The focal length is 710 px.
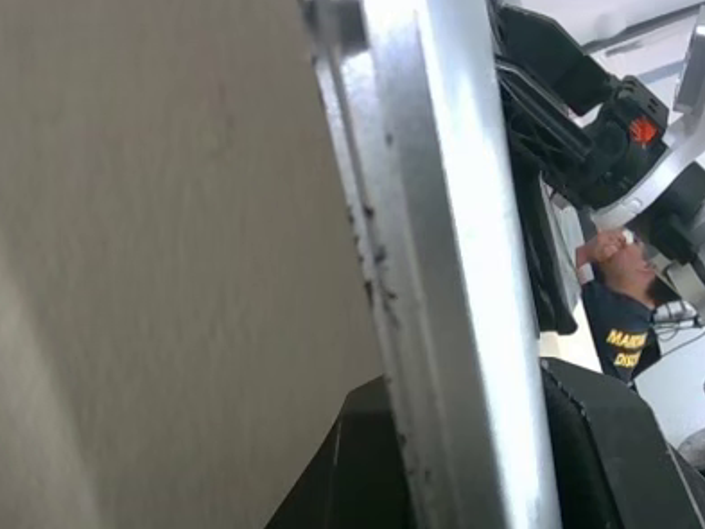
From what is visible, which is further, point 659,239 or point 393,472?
point 659,239

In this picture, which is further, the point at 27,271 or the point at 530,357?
the point at 27,271

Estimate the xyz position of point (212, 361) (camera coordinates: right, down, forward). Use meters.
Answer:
(-0.021, 0.015, 0.107)

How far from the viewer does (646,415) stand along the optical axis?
0.227 feet

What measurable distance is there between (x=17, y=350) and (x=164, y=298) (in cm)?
2.1

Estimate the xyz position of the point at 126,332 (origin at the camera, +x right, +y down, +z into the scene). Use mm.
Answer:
(-33, 10, 105)

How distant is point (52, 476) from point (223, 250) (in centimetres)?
4.1

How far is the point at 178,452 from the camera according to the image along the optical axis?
0.10m

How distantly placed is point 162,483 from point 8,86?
65mm

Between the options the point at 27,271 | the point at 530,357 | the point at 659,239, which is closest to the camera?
the point at 530,357

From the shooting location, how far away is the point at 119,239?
0.11 meters

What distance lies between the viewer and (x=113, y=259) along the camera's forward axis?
0.356 feet

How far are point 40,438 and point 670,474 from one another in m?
0.08

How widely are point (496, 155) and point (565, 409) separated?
0.089ft

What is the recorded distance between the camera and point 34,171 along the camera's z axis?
110 millimetres

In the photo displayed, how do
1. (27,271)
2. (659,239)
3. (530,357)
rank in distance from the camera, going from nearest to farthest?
(530,357), (27,271), (659,239)

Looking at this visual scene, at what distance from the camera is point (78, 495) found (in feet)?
0.31

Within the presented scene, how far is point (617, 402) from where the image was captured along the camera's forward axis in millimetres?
70

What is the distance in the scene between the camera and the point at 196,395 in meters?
0.10

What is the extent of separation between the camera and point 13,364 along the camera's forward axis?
0.324ft

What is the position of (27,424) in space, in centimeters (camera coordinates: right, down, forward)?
(-4.3, 2.2, 9.7)

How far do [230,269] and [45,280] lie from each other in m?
0.03
